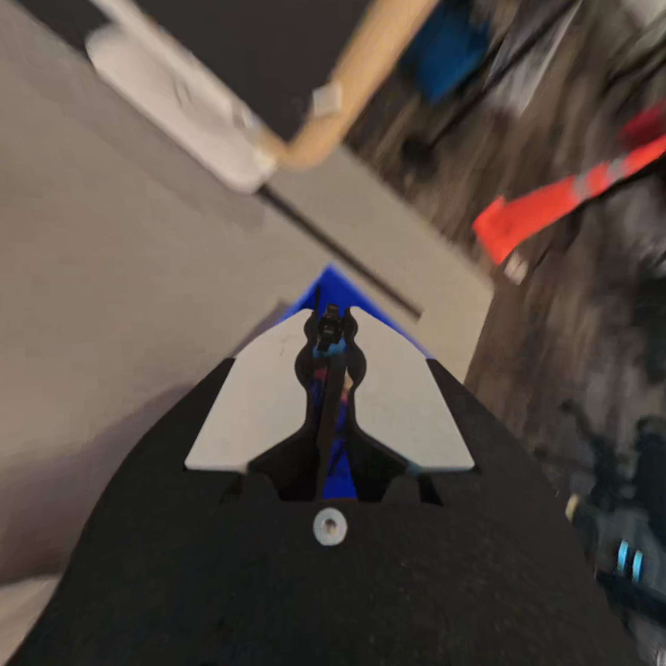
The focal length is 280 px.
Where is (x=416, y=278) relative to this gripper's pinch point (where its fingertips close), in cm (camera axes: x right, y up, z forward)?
(14.6, 8.5, 34.2)

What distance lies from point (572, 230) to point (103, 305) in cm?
284.6

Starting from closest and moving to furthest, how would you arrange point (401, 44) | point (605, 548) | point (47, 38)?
point (401, 44), point (47, 38), point (605, 548)

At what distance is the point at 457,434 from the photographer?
0.070 metres

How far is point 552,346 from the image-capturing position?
5.815ft

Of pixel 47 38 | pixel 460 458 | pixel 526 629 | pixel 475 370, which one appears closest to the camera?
pixel 526 629

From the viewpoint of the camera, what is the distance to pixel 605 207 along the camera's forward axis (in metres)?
2.418

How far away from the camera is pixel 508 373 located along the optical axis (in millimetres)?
1560

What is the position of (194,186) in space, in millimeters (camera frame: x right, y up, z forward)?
(-174, 184, 352)

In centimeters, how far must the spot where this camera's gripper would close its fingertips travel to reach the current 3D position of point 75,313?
29.5

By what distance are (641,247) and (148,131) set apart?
3.874 m

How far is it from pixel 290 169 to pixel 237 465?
0.447 metres

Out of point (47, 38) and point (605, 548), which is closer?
point (47, 38)

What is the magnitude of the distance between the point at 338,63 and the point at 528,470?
0.967 ft

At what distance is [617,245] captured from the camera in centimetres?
240.5

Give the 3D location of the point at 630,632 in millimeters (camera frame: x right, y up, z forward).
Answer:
(1715, -1725, 1609)

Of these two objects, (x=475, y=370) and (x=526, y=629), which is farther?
(x=475, y=370)

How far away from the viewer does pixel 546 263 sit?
1896 millimetres

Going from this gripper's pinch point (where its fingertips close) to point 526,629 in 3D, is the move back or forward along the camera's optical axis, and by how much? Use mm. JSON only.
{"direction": "back", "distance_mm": 104}

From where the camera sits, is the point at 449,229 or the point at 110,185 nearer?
the point at 110,185

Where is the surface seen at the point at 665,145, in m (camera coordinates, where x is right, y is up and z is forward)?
(1.307, 0.738, 1.097)

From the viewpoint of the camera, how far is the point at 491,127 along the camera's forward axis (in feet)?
6.159

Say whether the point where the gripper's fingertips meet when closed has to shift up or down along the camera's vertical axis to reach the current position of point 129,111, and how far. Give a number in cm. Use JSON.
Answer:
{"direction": "up", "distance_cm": 25.4}

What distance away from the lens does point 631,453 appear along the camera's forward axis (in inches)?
76.70

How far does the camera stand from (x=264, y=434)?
0.227 ft

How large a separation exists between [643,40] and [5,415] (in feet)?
19.545

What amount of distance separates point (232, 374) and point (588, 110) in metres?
4.056
